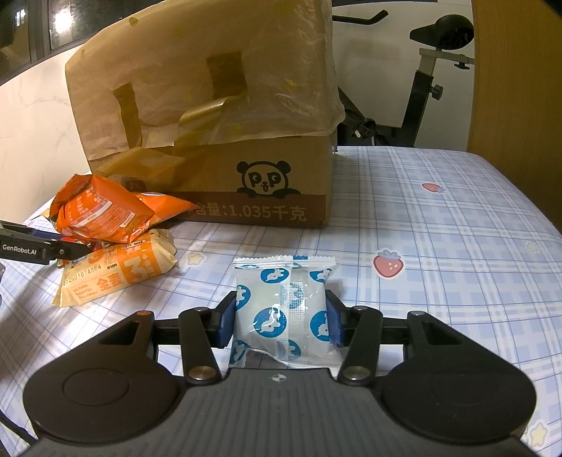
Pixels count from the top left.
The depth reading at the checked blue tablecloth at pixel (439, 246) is 20 cm.
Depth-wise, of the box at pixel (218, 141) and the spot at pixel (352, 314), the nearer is the spot at pixel (352, 314).
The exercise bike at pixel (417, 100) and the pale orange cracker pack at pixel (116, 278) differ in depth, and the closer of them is the pale orange cracker pack.
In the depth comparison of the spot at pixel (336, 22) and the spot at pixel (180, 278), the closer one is the spot at pixel (180, 278).
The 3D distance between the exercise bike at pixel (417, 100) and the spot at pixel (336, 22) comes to 70 cm.
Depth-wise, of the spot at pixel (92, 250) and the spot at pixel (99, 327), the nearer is the spot at pixel (99, 327).
